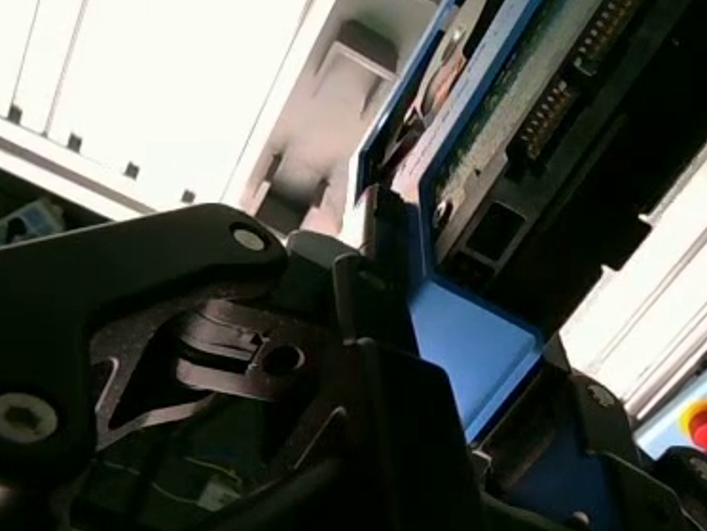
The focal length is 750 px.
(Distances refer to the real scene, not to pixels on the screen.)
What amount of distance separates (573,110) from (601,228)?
20 mm

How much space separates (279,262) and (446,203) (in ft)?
0.155

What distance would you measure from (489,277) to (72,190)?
44.6cm

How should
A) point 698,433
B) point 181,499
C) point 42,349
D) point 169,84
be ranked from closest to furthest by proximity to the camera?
point 42,349
point 169,84
point 698,433
point 181,499

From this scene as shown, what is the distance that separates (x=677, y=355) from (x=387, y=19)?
324 millimetres

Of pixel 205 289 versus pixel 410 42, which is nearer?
pixel 205 289

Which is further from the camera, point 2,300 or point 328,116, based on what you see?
point 328,116

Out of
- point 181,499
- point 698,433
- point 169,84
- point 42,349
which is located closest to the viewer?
point 42,349

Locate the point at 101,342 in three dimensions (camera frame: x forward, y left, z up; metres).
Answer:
(0.087, 0.029, -0.009)

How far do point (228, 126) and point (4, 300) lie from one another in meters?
0.424

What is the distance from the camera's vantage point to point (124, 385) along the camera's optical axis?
0.097 metres

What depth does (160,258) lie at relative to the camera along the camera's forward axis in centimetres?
9.8

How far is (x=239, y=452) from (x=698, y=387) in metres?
1.316

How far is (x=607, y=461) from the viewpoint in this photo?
102mm

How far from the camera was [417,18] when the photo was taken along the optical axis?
1.449 feet

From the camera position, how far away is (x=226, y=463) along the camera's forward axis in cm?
171.1

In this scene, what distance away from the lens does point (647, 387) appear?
56.4cm

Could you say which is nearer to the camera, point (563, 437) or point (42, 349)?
point (42, 349)

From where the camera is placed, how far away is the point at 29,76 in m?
0.486

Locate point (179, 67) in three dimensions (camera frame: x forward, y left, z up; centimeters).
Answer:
(47.6, 10.7, 12.1)

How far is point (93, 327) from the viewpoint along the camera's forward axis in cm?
8.4

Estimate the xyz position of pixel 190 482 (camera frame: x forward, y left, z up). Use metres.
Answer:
(1.757, 0.385, -0.515)

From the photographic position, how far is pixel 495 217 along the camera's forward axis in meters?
0.127
